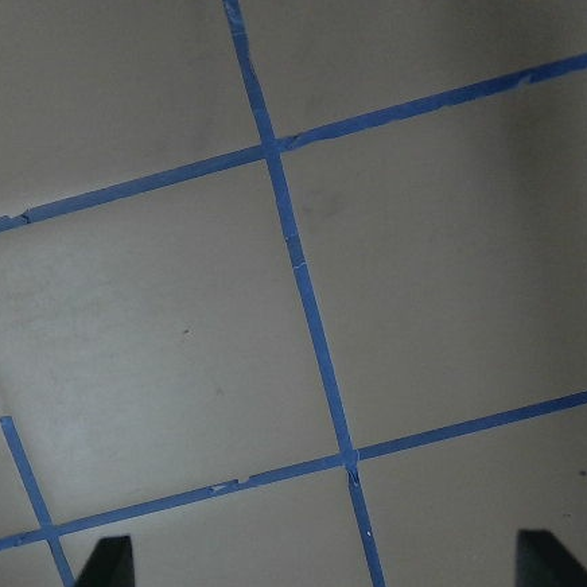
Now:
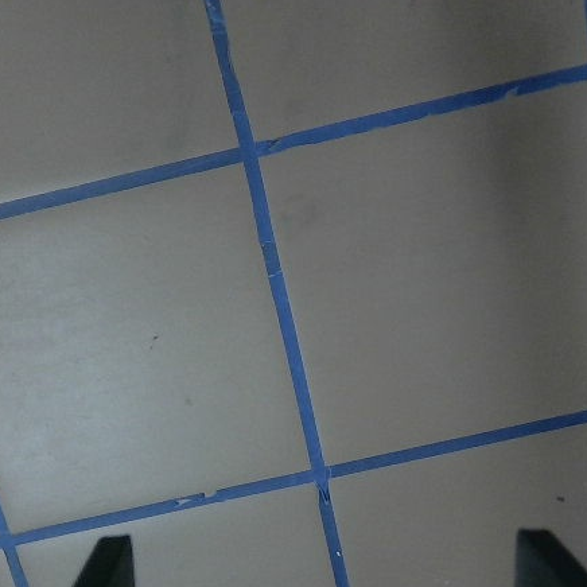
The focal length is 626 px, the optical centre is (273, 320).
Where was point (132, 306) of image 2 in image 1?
[163, 302]
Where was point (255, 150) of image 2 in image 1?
[276, 146]
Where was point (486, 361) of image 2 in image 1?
[507, 343]
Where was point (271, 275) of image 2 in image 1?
[296, 267]
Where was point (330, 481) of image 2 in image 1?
[359, 463]
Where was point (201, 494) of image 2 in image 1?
[234, 481]
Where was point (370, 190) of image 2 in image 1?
[390, 181]
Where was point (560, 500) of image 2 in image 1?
[582, 474]
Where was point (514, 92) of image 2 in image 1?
[527, 80]
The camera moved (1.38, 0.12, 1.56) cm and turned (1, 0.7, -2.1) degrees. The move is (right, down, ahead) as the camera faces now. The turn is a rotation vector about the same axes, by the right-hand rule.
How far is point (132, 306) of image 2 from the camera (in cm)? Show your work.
Same point in image 1: (163, 302)
Lens distortion: small
Corrected for the turn = (163, 302) rotated by (-1, -0.7, 2.1) degrees = (156, 309)
Disparity in x = 156 - 132 = 24 px
Pixels from centre = 156 - 273 = -117 px
Depth = (focal length * move right - pixels from centre * move ahead) / disparity = (626 * 1.38 - (-117) * 1.56) / 24 = (863.88 - (-182.52)) / 24 = 1046.4 / 24 = 43.6 cm
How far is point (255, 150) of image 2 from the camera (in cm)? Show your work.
Same point in image 1: (276, 146)
Lens distortion: small
Corrected for the turn = (276, 146) rotated by (-1, -0.7, 2.1) degrees = (275, 158)
Disparity in x = 275 - 255 = 20 px
Pixels from centre = 275 - 273 = 2 px
Depth = (focal length * move right - pixels from centre * move ahead) / disparity = (626 * 1.38 - 2 * 1.56) / 20 = (863.88 - 3.12) / 20 = 860.76 / 20 = 43.0 cm
